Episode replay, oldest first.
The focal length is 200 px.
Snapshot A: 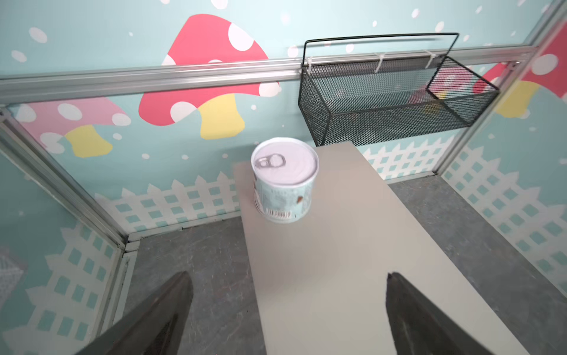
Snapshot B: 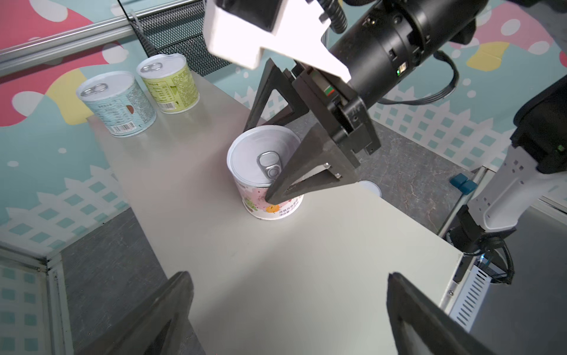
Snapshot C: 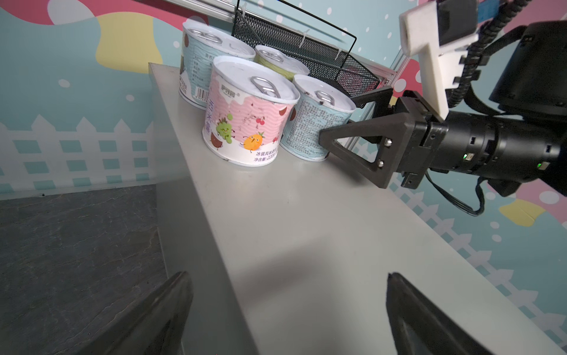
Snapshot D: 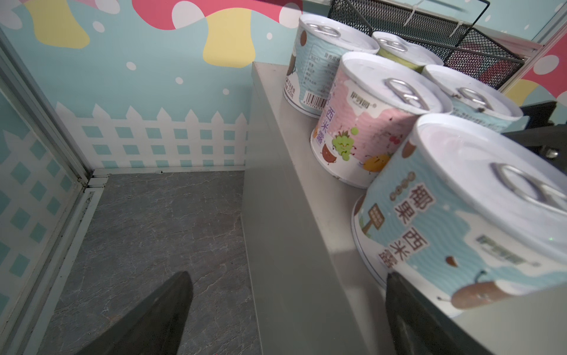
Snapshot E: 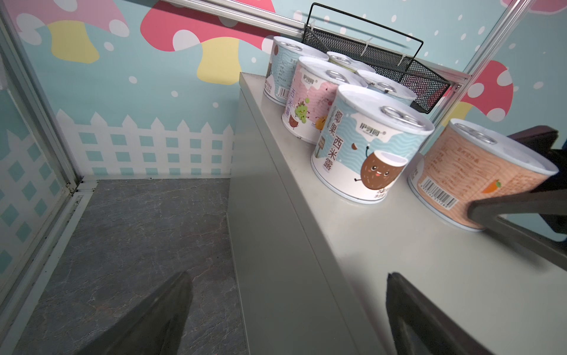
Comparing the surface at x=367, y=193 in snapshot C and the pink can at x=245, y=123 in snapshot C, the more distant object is the surface at x=367, y=193 in snapshot C.
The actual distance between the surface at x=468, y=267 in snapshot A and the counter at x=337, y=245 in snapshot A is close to 60.6 centimetres.
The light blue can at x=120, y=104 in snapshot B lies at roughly 28.0 centimetres from the camera.
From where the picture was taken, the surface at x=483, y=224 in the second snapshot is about 40.0 centimetres away.
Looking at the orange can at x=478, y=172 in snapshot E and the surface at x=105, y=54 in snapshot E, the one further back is the surface at x=105, y=54 in snapshot E.
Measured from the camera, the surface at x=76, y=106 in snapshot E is 44.3 centimetres away.
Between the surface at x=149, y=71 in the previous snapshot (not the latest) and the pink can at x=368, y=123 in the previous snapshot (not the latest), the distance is 46.2 centimetres.
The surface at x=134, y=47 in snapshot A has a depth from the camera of 34.0 centimetres.
